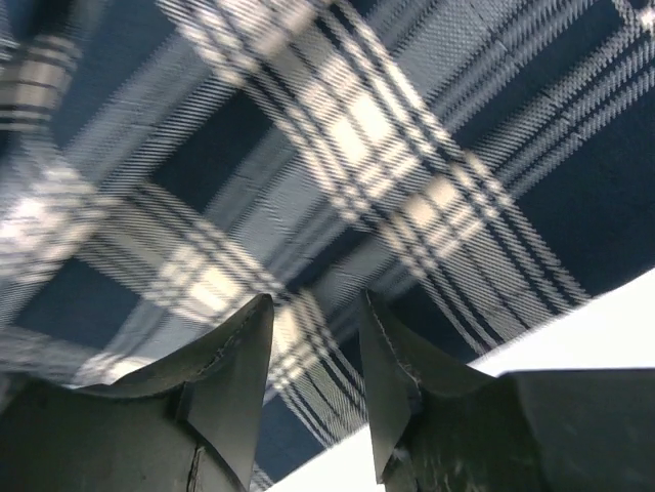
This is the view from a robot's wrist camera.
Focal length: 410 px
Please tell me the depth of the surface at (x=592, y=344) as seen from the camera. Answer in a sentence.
Its depth is about 13.8 cm.
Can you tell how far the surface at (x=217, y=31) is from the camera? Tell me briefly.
Somewhere near 11.7 cm.
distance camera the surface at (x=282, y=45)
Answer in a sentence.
It's about 11.9 cm away.
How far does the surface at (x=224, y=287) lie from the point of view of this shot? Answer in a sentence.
I'd say 15.4 cm.
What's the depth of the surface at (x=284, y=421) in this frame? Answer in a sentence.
It's 16.7 cm away.
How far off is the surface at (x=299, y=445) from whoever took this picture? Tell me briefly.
17.0 cm from the camera.
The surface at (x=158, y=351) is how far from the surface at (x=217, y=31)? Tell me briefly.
Close to 12.6 cm.
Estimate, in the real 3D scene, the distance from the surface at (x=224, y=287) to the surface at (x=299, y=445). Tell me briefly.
Straight line: 7.5 cm.
